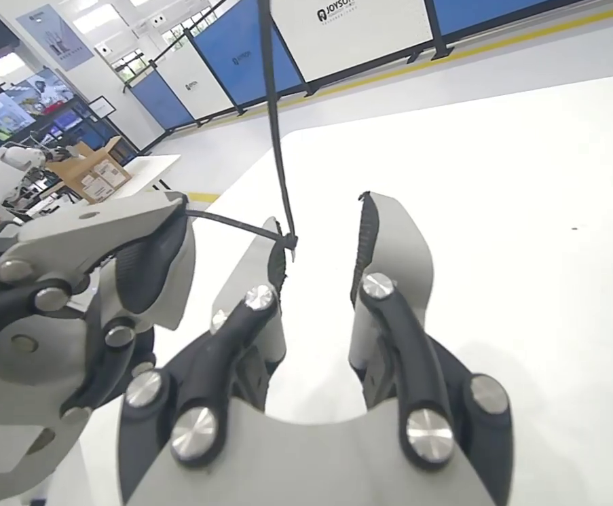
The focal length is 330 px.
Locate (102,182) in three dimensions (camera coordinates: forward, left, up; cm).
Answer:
(148.8, 96.6, 34.7)

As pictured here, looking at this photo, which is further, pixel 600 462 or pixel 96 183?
pixel 96 183

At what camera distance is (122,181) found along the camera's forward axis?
1.527 meters

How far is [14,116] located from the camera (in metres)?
3.784

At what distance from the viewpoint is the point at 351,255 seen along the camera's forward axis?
0.321 meters

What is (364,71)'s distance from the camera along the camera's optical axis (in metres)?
2.487

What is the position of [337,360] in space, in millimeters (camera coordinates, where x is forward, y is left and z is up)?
(252, -27, -84)

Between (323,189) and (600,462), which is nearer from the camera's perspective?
(600,462)

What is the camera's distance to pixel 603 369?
16.5cm

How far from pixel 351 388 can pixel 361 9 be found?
2.720m

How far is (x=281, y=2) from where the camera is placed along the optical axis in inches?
93.54

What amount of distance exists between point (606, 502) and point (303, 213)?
0.352m

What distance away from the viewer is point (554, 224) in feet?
0.744

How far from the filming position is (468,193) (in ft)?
0.958

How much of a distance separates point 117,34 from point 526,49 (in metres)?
5.669

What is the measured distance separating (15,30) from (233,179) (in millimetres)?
3757

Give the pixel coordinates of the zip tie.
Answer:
(271, 60)

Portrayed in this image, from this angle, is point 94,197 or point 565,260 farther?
point 94,197
